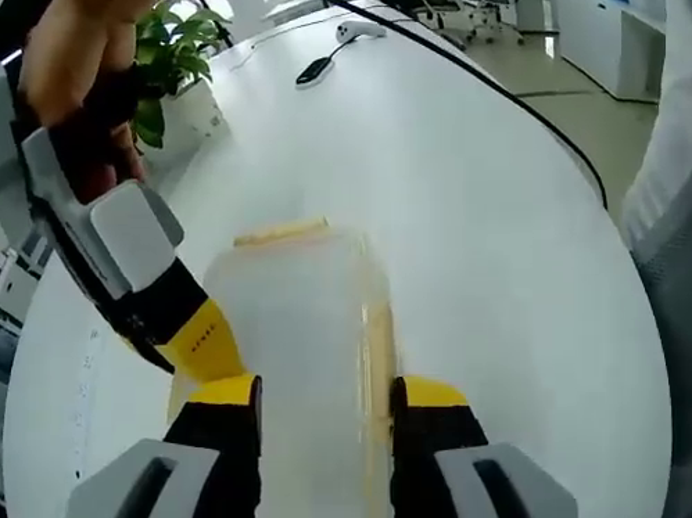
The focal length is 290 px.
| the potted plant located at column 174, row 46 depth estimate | 33 cm |
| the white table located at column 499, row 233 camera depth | 21 cm |
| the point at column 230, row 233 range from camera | 30 cm |
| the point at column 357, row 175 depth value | 29 cm |
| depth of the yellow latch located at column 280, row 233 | 28 cm |
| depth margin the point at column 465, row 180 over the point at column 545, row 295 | 7 cm |
